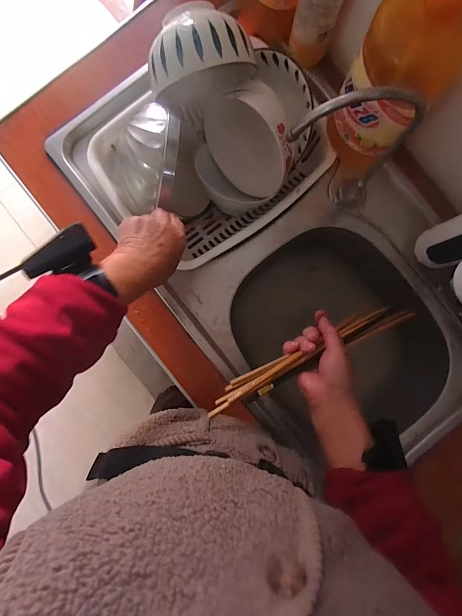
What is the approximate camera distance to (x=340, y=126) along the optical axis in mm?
452

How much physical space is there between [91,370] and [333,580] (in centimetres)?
116.0

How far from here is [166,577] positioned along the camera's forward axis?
166mm

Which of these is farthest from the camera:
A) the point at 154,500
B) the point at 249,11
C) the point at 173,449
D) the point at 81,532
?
the point at 249,11

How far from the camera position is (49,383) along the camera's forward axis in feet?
0.891

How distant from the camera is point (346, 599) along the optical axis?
17.7 cm

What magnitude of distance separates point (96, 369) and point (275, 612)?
3.827 feet

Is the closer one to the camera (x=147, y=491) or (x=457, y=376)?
(x=147, y=491)

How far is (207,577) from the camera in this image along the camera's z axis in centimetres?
17.1

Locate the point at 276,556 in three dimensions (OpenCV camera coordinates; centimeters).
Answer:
(2.7, 14.6, 19.0)

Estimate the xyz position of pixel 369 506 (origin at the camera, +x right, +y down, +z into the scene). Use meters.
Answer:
(0.133, 0.190, 0.309)

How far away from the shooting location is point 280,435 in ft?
1.569

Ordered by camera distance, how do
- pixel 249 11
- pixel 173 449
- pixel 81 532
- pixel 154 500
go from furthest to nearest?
pixel 249 11 → pixel 173 449 → pixel 154 500 → pixel 81 532

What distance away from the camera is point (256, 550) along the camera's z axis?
0.191m

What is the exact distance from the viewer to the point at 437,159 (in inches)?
17.91

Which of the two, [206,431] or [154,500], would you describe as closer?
[154,500]

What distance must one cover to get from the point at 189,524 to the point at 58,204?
0.483 meters

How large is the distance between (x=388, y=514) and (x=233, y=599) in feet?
0.667

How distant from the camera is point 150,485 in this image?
0.720 feet

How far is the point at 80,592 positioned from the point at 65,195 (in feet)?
1.663

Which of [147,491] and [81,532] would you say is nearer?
[81,532]

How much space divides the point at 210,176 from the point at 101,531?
46.2 centimetres

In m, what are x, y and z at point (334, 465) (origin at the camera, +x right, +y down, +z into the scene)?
(0.114, 0.174, 0.357)
